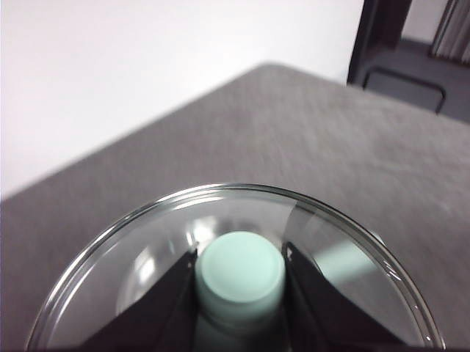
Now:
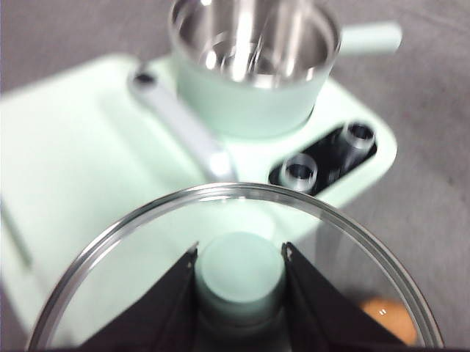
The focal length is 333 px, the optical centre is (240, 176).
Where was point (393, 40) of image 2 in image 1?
hidden
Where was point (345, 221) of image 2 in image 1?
moved
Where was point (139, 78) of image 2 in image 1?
out of view
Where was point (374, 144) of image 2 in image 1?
out of view
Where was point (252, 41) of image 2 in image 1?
hidden
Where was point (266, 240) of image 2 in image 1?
moved
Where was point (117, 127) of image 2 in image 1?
out of view
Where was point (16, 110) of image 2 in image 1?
out of view
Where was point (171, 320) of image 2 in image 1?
on the gripper
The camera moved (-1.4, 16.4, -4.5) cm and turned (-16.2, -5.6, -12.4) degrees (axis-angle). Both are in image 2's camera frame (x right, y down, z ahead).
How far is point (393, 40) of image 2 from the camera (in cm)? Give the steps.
Same point in image 1: hidden, so can't triangulate
Depth by eye ≈ 35.2 cm
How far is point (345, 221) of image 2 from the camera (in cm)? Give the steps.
Same point in image 1: it moved, so can't triangulate
Depth by eye ≈ 17.6 cm
